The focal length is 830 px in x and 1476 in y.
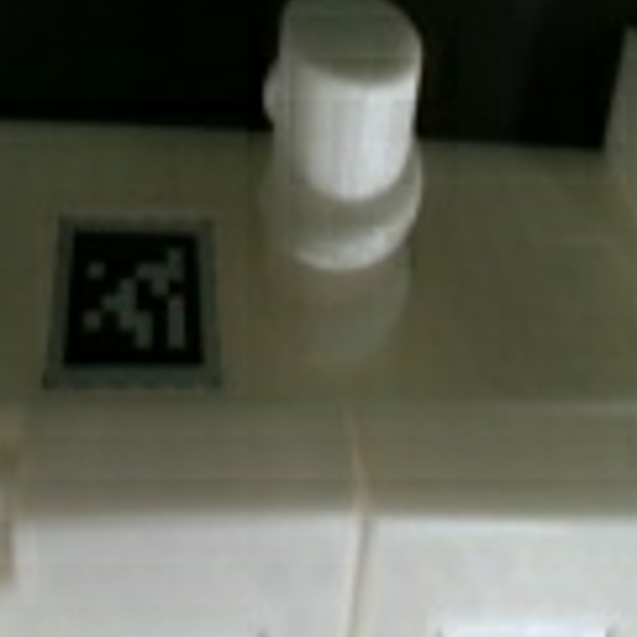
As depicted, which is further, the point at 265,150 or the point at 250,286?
the point at 265,150

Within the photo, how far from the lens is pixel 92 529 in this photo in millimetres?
101

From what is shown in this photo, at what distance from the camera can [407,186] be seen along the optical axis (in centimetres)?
11.8

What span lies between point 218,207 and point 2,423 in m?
0.043

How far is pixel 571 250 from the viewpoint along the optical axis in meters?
0.150

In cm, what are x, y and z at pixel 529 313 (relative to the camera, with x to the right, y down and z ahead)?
(3.4, -0.1, 13.7)

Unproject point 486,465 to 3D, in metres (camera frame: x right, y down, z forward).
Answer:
(0.023, 0.011, 0.117)

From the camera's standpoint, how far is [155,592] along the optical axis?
0.351 feet

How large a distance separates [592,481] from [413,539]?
2.7 cm

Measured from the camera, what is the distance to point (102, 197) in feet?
0.439

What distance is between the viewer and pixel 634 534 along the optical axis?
0.119m

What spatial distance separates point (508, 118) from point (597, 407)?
0.046 metres

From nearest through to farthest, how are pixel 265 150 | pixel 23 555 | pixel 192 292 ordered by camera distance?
1. pixel 23 555
2. pixel 192 292
3. pixel 265 150

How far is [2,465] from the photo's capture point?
10.2 cm

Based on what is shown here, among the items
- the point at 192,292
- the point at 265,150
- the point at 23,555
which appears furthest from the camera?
the point at 265,150

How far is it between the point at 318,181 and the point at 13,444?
0.045 metres

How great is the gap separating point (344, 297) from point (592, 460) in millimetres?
37

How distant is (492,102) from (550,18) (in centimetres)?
1.3

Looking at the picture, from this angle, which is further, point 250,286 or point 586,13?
point 586,13

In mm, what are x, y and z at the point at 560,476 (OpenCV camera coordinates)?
(33, 12, 119)

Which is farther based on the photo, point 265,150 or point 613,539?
point 265,150

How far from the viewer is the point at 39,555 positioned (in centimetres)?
10.1

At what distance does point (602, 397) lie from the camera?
129 mm
